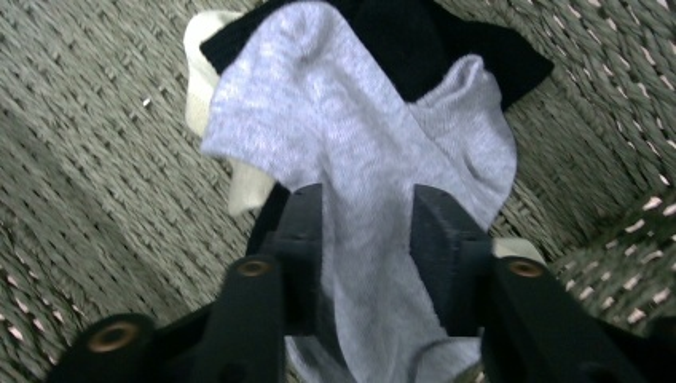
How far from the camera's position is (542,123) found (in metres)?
0.16

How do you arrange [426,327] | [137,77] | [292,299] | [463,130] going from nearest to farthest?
[292,299], [426,327], [463,130], [137,77]

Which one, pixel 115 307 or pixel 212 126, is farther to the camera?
pixel 115 307

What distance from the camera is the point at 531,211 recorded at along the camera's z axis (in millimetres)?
164

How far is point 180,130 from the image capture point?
16.9cm

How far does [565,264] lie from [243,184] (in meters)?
0.15

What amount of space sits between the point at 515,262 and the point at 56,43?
21.6 centimetres

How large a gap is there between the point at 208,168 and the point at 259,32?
0.266ft

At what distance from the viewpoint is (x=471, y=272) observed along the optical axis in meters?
0.07

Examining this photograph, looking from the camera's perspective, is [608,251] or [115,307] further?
[115,307]

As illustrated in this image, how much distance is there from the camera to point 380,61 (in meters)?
0.13

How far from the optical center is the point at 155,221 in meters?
0.17

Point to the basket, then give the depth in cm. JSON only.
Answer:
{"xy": [96, 184], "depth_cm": 17.3}

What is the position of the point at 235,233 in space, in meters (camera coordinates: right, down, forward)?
(-0.051, 0.021, 0.172)

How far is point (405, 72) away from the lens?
0.13 metres

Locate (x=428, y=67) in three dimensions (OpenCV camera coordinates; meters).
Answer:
(0.035, -0.047, 0.133)

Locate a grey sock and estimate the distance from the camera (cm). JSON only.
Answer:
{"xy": [351, 150], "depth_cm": 10.5}

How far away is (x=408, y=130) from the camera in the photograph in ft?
0.39

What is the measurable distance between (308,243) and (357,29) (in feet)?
0.30
